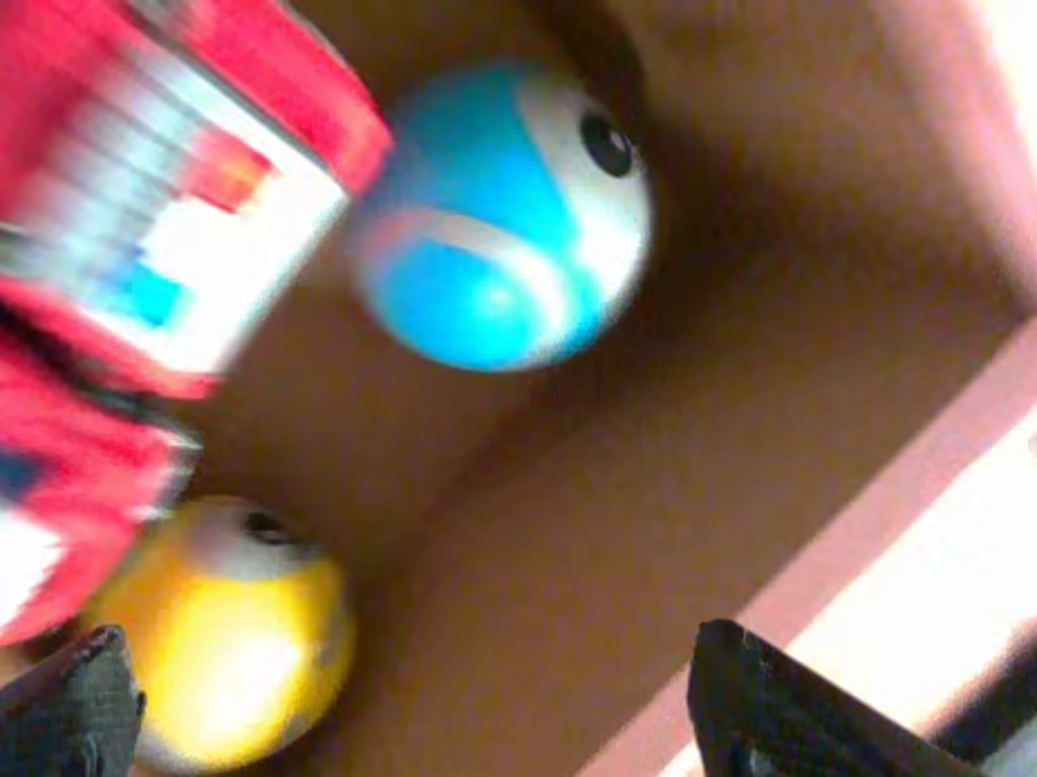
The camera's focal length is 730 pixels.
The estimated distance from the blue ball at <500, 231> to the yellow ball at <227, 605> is 0.092 metres.
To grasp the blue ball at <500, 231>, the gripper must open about 0.053 metres.
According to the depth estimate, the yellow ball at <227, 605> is 0.149 metres from the camera.
